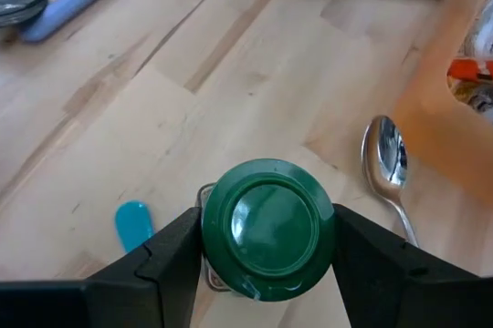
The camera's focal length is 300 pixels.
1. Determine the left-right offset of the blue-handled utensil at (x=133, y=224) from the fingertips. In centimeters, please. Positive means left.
7.4
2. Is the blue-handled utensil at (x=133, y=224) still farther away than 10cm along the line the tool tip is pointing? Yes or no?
No
